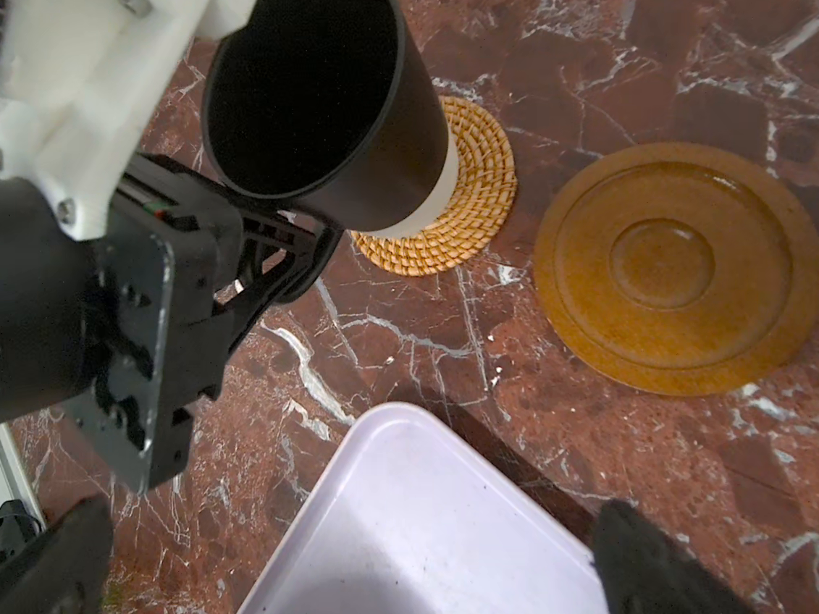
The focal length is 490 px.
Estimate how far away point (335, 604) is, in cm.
25.8
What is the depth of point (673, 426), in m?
0.213
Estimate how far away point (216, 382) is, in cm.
12.7
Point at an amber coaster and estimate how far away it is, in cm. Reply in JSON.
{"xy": [678, 246], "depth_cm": 22.4}
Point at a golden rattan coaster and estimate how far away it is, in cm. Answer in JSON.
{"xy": [471, 219], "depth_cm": 27.4}
